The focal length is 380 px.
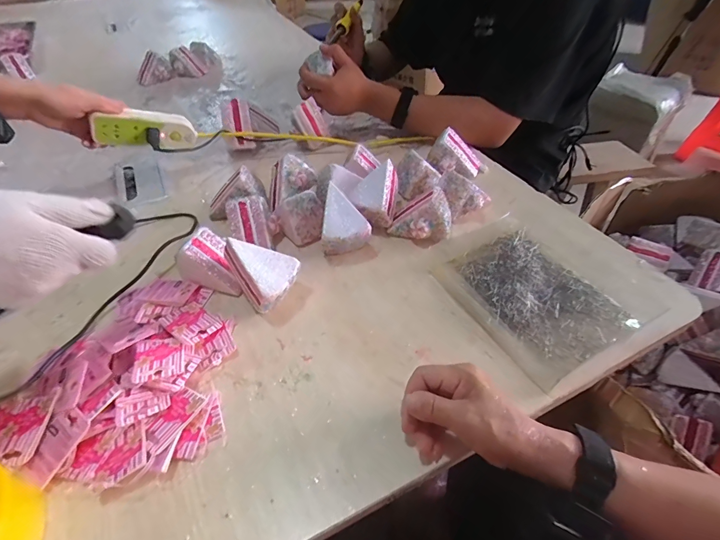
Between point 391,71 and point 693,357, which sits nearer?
point 693,357

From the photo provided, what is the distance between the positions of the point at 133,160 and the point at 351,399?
26.19 inches

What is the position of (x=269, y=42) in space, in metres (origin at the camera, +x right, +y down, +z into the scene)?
(-0.396, -0.993, 1.649)

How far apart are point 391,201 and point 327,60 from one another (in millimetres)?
340

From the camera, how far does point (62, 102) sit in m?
0.56

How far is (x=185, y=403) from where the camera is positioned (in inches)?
14.54

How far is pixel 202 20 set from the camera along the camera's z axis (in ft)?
5.80

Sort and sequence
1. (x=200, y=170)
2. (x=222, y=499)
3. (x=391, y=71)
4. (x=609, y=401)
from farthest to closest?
(x=391, y=71) → (x=200, y=170) → (x=609, y=401) → (x=222, y=499)

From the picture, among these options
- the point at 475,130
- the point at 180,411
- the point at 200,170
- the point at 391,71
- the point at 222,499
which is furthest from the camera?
the point at 391,71

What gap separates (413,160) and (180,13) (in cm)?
189.8

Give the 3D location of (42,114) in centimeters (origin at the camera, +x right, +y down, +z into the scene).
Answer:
(-46.9, -22.9, 55.8)

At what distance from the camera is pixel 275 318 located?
1.500 ft

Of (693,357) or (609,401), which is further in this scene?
(693,357)

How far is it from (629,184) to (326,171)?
0.76 m

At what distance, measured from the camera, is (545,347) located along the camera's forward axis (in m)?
0.42

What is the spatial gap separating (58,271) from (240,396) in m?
0.19

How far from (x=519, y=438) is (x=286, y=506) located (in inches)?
7.88

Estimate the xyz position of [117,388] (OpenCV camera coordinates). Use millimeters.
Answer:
(-237, 116, 370)

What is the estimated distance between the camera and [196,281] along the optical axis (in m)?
0.49

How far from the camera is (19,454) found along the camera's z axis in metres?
0.34

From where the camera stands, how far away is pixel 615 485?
291 millimetres

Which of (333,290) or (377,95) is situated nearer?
(333,290)

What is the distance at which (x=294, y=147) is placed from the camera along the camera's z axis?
2.548 feet
